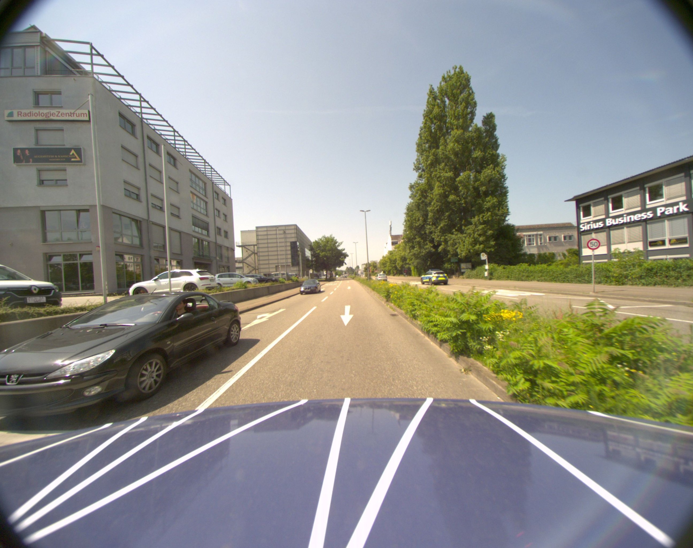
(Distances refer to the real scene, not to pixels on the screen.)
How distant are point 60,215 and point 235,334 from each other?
75.8ft

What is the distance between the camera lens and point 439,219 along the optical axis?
37.4 meters

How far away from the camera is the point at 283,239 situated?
6484cm

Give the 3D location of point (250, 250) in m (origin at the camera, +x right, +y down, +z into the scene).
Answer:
(-27.56, -7.32, 68.89)

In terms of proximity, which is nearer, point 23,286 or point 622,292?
point 23,286

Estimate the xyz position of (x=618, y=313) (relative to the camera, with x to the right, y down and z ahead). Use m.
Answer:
(9.38, 1.28, 8.45)

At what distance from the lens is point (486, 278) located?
28809 mm

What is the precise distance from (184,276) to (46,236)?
13510mm

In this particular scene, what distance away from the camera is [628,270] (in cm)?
1449

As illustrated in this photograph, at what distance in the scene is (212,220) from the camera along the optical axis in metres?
36.9

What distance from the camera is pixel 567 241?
189 ft

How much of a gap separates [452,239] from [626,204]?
1718 cm

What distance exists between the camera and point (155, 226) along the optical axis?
24.2m

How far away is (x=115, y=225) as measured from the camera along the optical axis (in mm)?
22013

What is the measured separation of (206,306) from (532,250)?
70454 mm

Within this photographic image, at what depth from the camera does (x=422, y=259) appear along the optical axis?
3956 centimetres

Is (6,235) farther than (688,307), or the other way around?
(6,235)

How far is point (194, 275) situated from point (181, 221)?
61.0 feet

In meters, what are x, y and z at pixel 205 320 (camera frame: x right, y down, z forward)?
(-2.75, 0.85, 4.70)

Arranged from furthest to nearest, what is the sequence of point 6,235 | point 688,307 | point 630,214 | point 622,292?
point 630,214, point 6,235, point 622,292, point 688,307

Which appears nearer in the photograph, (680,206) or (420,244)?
(680,206)

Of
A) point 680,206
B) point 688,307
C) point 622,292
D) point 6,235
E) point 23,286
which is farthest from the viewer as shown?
point 680,206

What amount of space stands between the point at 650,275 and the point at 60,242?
38.4 m
